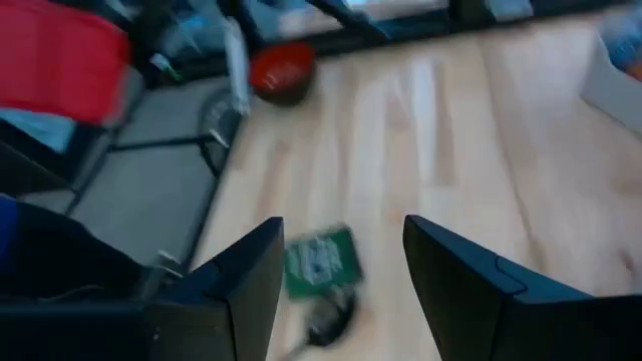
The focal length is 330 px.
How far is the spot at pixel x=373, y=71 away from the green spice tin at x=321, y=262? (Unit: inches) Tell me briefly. approx 13.2 in
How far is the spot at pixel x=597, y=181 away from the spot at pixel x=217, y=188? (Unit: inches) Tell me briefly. approx 18.0 in
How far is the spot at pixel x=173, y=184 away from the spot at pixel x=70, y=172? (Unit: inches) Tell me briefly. approx 30.6 in
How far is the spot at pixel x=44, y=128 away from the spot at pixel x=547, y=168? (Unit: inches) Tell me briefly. approx 95.1 in
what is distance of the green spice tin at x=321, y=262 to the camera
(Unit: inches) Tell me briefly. 13.1 in.
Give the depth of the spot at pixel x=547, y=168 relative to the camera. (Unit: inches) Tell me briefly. Around 13.8 in.
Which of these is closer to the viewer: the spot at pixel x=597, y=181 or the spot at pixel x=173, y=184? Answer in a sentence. The spot at pixel x=597, y=181 is nearer the lens.
